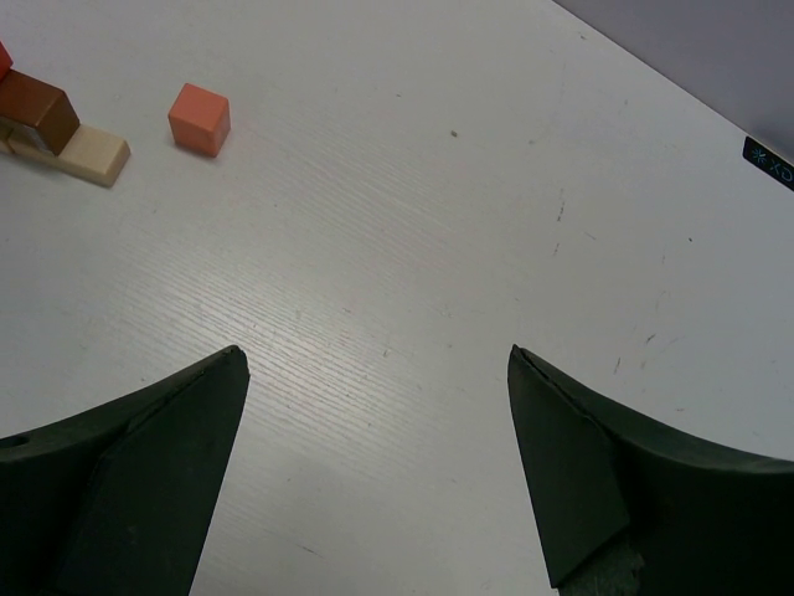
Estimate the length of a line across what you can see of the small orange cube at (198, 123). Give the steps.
True size ≈ 4.1 cm
Edges: (188, 148), (211, 92)
Size in the image = √((211 − 188)² + (148 − 92)²) = 61 px
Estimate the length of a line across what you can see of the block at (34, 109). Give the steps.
True size ≈ 3.1 cm
Edges: (21, 129), (52, 86)
Size in the image = √((52 − 21)² + (129 − 86)²) = 53 px
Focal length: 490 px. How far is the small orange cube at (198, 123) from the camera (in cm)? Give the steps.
Depth = focal length × true size ÷ size in the image = 490 × 4.1 ÷ 61 = 32.9 cm
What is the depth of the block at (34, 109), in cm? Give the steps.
Depth = focal length × true size ÷ size in the image = 490 × 3.1 ÷ 53 = 28.7 cm
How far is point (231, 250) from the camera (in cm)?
32.4
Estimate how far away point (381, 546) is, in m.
0.294
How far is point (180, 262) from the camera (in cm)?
31.3
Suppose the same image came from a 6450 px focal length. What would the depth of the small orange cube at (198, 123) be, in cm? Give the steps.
Depth = focal length × true size ÷ size in the image = 6450 × 4.1 ÷ 61 = 433.5 cm
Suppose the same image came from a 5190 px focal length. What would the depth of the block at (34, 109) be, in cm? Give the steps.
Depth = focal length × true size ÷ size in the image = 5190 × 3.1 ÷ 53 = 303.6 cm
